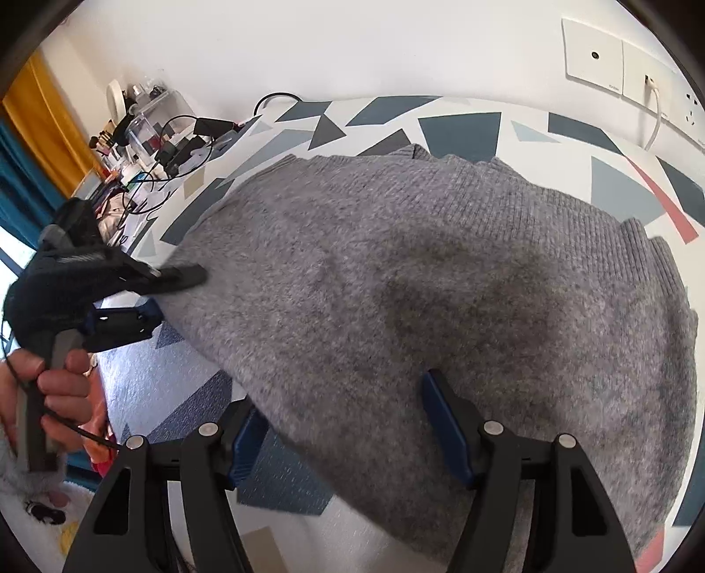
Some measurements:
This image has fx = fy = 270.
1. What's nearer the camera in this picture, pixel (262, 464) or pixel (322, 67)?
pixel (262, 464)
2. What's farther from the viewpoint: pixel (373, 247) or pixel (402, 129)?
pixel (402, 129)
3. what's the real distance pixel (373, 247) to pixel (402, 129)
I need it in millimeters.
201 millimetres
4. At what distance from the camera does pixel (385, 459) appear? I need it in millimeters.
104 millimetres
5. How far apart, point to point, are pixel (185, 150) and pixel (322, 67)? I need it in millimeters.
399 millimetres
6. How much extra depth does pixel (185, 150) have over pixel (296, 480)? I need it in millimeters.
379 millimetres
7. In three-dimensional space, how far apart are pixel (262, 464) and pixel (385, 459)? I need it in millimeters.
87 millimetres
